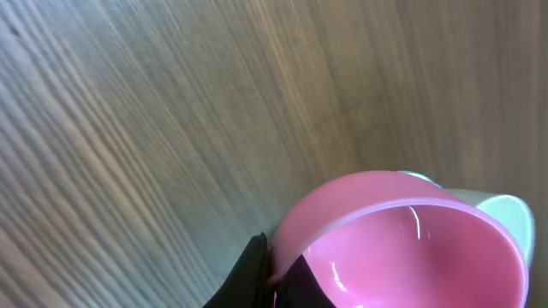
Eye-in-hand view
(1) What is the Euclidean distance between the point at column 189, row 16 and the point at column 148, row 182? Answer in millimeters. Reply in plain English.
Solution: Somewhere around 120 mm.
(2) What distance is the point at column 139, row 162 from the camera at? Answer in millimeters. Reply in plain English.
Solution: Somewhere near 195 mm.
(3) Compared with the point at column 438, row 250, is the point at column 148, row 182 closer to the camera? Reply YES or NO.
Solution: NO
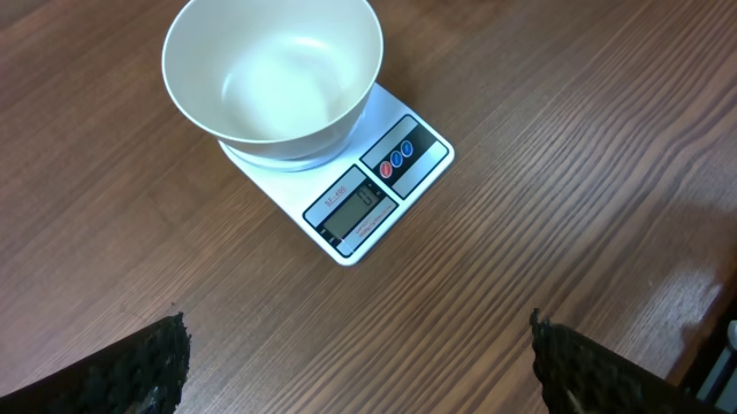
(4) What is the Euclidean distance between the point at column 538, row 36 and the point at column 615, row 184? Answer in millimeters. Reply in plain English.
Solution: Somewhere around 186 mm.
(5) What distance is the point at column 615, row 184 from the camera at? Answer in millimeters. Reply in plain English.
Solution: Somewhere near 358 mm.
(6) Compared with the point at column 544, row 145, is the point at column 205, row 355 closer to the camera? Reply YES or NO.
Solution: YES
